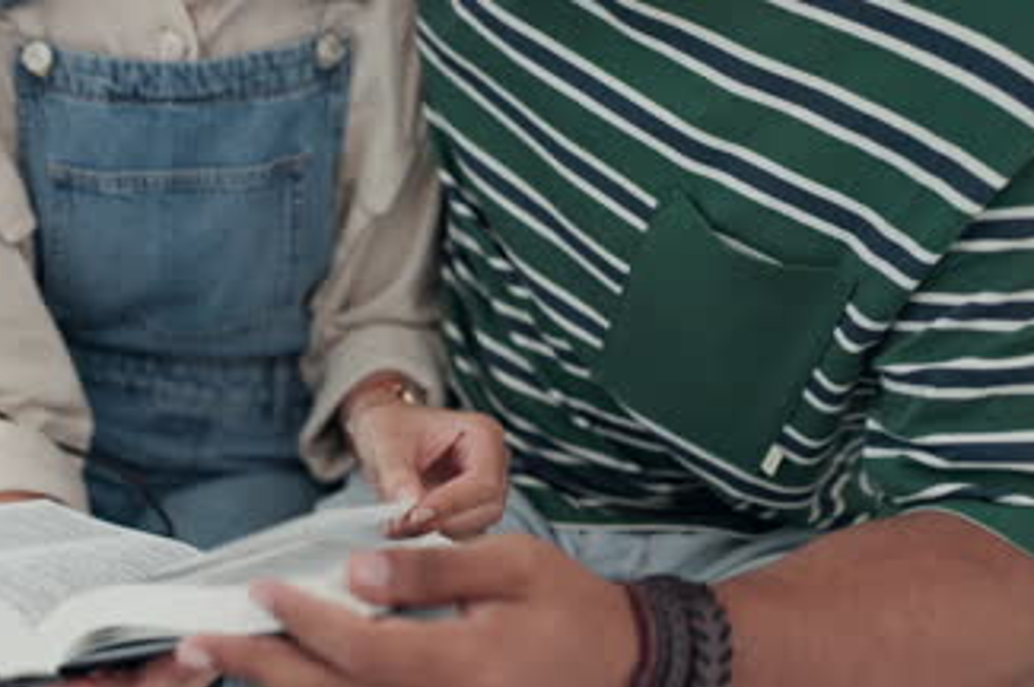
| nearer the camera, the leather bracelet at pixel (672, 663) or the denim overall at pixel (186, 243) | leather bracelet |
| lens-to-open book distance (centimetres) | 91.5 |
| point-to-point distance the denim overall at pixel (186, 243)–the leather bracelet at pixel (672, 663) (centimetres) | 39.5 |
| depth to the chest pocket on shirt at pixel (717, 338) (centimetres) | 103.9 |
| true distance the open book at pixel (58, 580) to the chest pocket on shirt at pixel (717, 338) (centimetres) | 33.5 |
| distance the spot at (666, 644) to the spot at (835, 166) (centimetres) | 23.4 |
